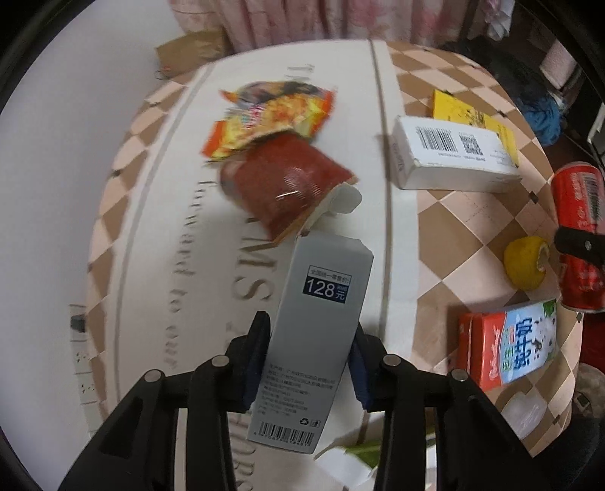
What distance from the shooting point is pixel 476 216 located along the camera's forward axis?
5.50 inches

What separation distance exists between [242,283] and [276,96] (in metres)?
0.154

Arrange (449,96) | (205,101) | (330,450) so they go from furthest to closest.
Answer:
(205,101)
(449,96)
(330,450)

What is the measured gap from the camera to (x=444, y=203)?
145 mm

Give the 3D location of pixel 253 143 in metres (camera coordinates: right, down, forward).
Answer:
(-0.038, -0.085, 0.156)

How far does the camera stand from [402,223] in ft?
0.478

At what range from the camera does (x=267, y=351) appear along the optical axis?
0.295 ft

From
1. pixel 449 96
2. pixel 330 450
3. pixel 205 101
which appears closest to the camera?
pixel 330 450

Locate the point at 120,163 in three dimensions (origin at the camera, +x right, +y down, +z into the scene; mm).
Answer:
(-225, -114, 200)

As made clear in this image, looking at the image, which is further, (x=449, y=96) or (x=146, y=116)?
(x=146, y=116)

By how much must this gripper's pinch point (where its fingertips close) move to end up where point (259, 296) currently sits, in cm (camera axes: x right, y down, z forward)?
(-2.9, -0.9, 1.4)

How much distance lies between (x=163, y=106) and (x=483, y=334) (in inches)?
15.64

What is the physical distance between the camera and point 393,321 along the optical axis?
13.2 centimetres

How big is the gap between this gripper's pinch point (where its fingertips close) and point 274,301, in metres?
0.023

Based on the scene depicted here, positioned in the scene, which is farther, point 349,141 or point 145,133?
point 145,133

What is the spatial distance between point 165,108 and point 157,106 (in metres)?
0.025

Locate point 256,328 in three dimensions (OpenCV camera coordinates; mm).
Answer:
(-20, 31, 95)

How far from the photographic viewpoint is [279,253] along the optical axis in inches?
5.91

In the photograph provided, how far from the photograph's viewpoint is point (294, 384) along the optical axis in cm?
8.6

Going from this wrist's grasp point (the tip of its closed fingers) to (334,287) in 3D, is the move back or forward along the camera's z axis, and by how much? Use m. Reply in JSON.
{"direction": "back", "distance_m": 0.038}

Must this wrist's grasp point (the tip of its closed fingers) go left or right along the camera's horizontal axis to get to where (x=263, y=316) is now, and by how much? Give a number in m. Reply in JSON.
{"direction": "left", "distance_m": 0.019}

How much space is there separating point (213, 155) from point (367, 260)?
5.99 inches

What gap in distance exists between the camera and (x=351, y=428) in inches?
4.60

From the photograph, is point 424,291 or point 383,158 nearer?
point 424,291

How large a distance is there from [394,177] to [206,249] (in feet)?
0.481

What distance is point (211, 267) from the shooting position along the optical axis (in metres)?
0.153

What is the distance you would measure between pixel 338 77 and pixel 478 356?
271 mm
